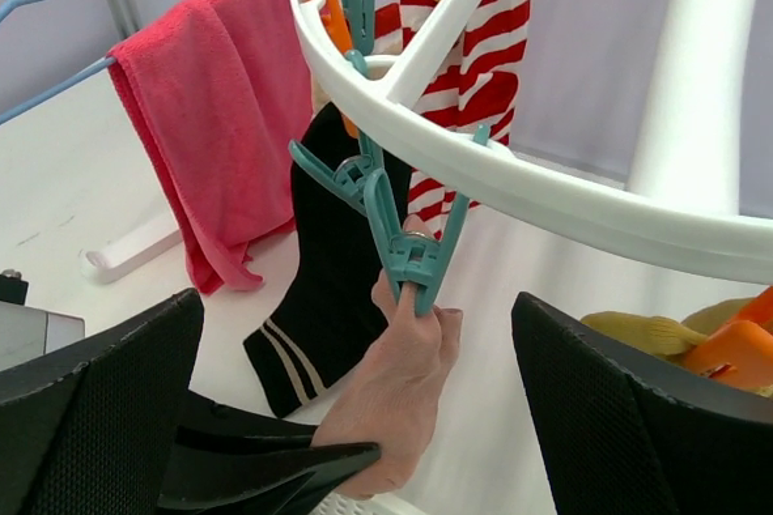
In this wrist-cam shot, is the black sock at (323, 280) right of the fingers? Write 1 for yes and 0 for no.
0
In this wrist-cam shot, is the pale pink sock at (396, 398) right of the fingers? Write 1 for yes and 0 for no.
1
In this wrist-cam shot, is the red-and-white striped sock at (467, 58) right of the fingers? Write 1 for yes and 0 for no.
1
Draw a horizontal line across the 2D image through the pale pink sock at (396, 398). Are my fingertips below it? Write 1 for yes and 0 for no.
0.
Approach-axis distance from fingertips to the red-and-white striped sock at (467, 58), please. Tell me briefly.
The red-and-white striped sock at (467, 58) is 25.7 centimeters ahead.
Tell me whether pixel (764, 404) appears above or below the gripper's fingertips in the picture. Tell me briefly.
In the picture, pixel (764, 404) is below the gripper's fingertips.
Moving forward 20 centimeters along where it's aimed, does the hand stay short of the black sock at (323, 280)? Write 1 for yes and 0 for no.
0
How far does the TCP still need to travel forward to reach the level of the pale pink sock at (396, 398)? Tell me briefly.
About 0.6 centimeters along the axis.
